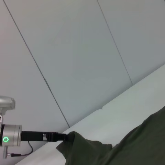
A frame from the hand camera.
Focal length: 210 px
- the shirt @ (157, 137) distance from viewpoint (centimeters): 50.6
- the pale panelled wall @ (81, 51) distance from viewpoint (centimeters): 92.4
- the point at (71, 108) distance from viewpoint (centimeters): 90.3
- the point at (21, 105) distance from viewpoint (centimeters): 81.4
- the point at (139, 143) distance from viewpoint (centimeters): 51.2
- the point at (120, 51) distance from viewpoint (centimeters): 101.3
